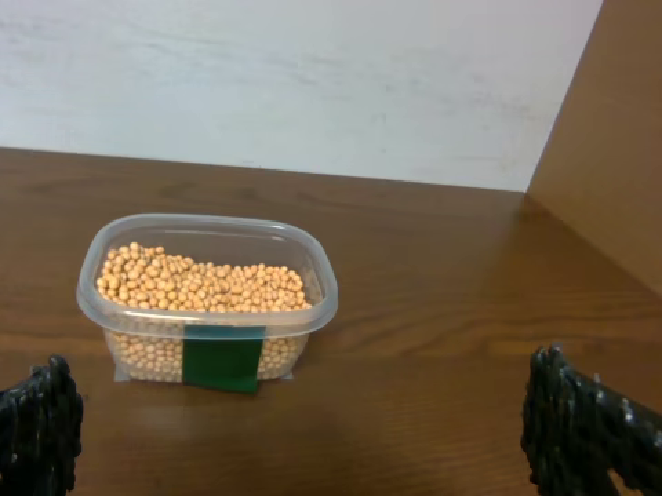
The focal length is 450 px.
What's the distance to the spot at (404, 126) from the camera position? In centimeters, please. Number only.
63.3

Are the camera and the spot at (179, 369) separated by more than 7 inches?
Yes.

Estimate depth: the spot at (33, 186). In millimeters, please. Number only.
467

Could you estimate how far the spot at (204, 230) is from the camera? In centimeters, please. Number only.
32.9

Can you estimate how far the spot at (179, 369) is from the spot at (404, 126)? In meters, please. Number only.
0.478

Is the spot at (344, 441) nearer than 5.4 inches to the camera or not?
No.

